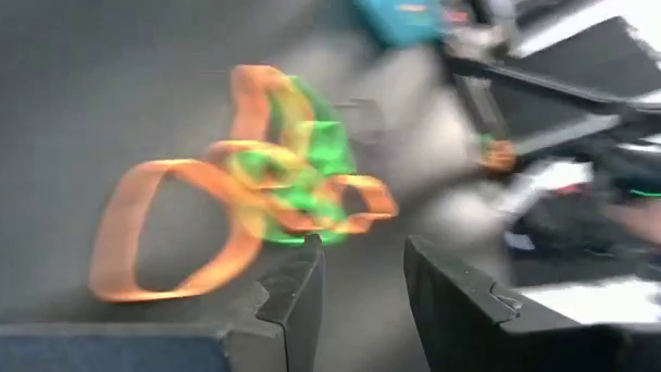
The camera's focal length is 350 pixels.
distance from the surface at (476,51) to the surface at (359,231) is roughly 44.2 centimeters
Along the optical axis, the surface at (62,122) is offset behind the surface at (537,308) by 6.1 centimeters.
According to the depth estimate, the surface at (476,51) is 54.8 centimeters from the camera.
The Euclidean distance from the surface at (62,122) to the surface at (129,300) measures 6.7 centimeters.
